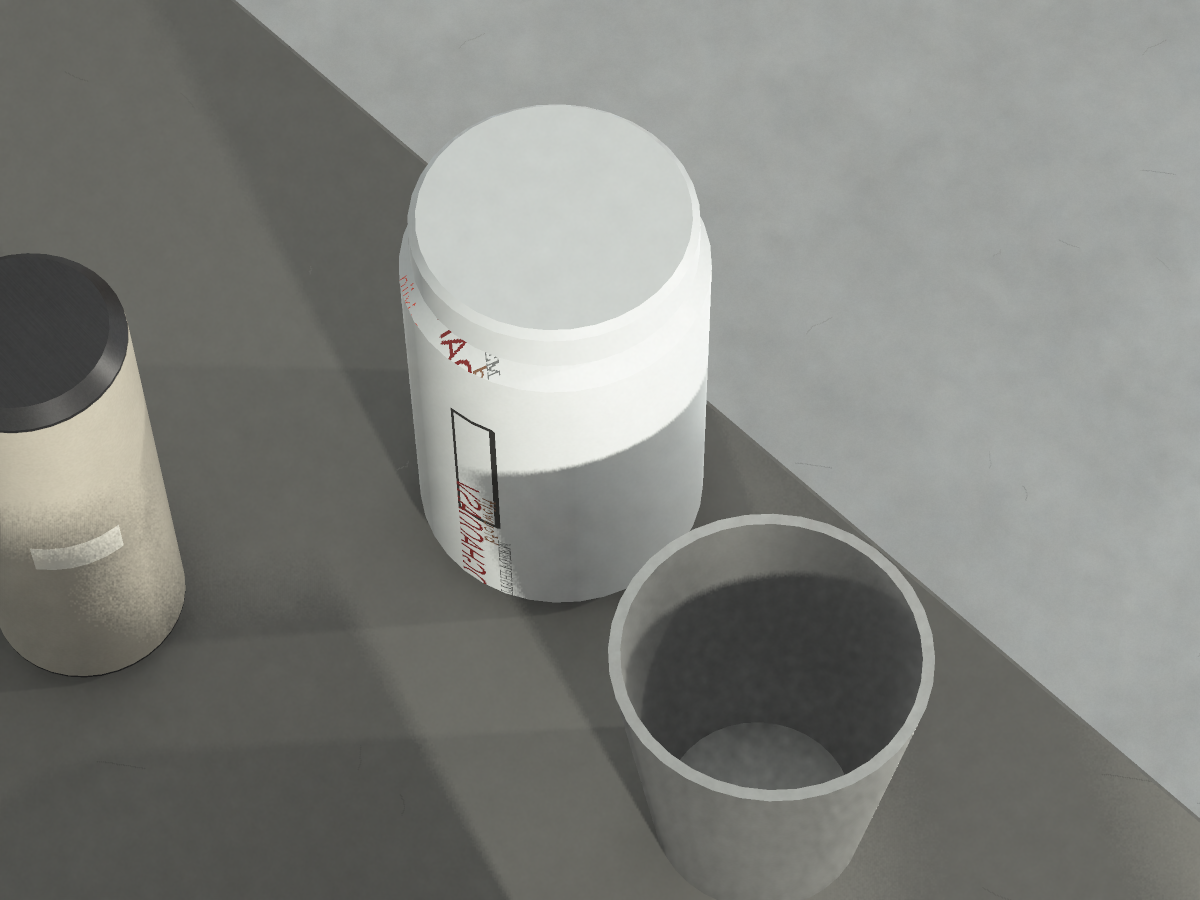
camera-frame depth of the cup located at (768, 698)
Around 87.9 centimeters.

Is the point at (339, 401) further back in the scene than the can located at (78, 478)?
Yep.

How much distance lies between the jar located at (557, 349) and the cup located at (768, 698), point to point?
Around 13.0 centimeters.

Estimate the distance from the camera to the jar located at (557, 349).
Around 80.5 centimeters.

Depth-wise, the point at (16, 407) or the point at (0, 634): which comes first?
The point at (16, 407).

